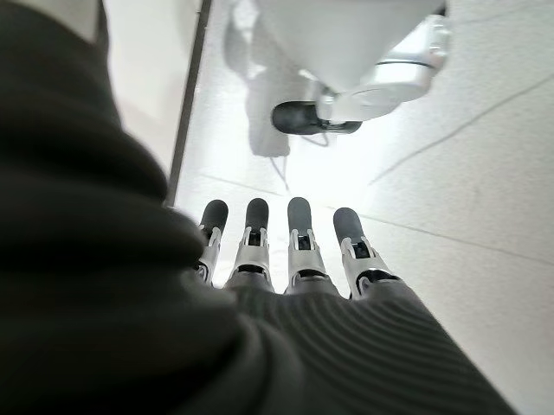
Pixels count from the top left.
(1) is the spot at x=402, y=74 closer than 36 centimeters to the camera
Reply YES or NO.
Solution: YES
(2) Based on this photo, what's the distance between the spot at x=282, y=94 and the spot at x=326, y=212? Measure in cm. Tell me briefly.
Solution: 26 centimeters or so.
(3) Checking: how far is the spot at x=402, y=74 from the spot at x=325, y=195? Measure in cm. Tell me briefly.
Solution: 36 centimeters or so.
(4) distance camera the spot at x=325, y=195
Measure in cm. Tell me briefly.
Solution: Depth: 55 centimeters.
(5) what's the real distance the spot at x=331, y=173 to the spot at x=413, y=123
Measure in cm. Tell me briefly.
Solution: I get 18 centimeters.
(6) So how far away from us is the spot at x=282, y=94 in this picture? Measure in cm. Tell me briefly.
Solution: Depth: 53 centimeters.
(7) The spot at x=326, y=212 closer than 26 centimeters to the lens? Reply YES or NO.
Solution: NO
(8) Determine whether the spot at x=514, y=370 is located at a distance greater than 87 centimeters from the camera. Reply YES or NO.
Solution: NO
